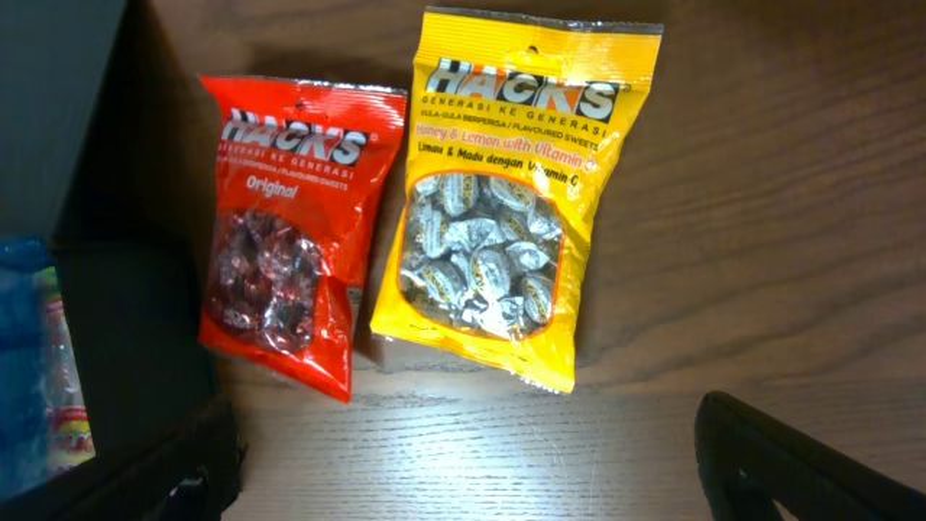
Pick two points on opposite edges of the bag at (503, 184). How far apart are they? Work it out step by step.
Actual span ~ 9.2 cm
Endpoints: (408, 163), (596, 206)
Span in the image = sqrt((596 - 408)**2 + (206 - 163)**2) = 193 px
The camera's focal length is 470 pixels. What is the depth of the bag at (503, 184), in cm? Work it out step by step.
Depth = focal length * actual span / span in the image = 470 * 9.2 / 193 = 22.4 cm
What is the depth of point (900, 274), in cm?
20.4
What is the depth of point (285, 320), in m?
0.256
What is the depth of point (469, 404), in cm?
26.5
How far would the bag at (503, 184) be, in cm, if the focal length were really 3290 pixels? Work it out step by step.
Depth = focal length * actual span / span in the image = 3290 * 9.2 / 193 = 156.8 cm
